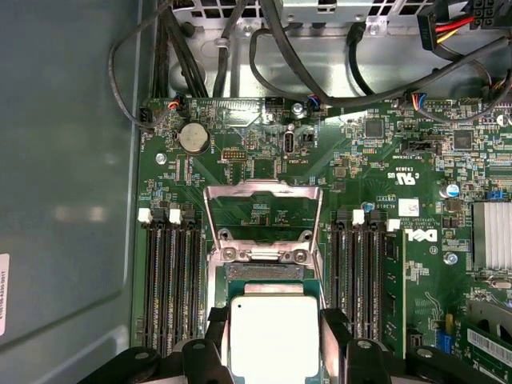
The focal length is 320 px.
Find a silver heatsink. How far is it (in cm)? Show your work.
Pixel: (491, 216)
Edges: (492, 202), (492, 269)
Apparent size = 269 - 202 = 67 px
Physical size ~ 4.2 cm
Distance = focal length * physical size / apparent size = 320 * 4.2 / 67 = 20.1 cm
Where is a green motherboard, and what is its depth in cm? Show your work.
Pixel: (402, 179)
Edges: (137, 233), (473, 242)
Apparent size = sqrt((473 - 137)**2 + (242 - 233)**2) = 336 px
Physical size ~ 22.5 cm
Distance = focal length * physical size / apparent size = 320 * 22.5 / 336 = 21.4 cm
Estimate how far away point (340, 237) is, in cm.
20.7
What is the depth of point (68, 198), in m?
0.153
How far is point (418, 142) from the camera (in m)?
0.201
